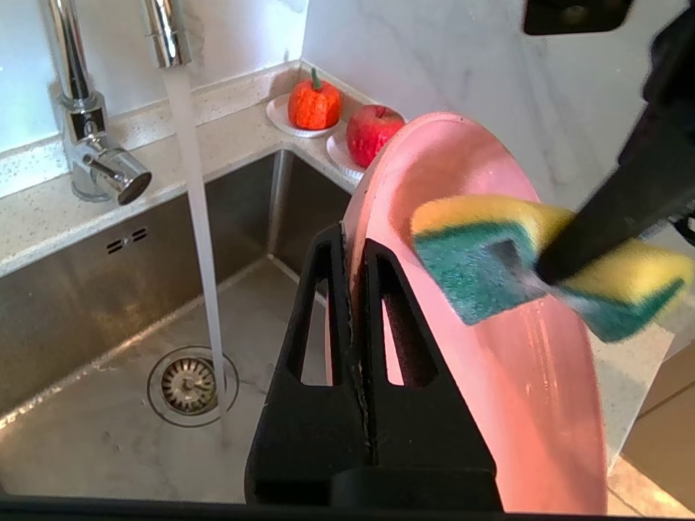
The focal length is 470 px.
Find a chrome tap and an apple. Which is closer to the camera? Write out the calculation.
Chrome tap: at (109, 174), depth ≈ 44.5 cm
Apple: at (376, 121), depth ≈ 59.0 cm
Comparison: 44.5 < 59.0
Closer to the camera: chrome tap
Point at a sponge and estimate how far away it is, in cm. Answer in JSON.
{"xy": [483, 234], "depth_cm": 16.0}
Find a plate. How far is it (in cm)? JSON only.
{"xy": [276, 109], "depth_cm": 69.7}
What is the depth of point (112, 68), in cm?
52.8
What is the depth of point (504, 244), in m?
0.160
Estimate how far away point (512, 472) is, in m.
0.212
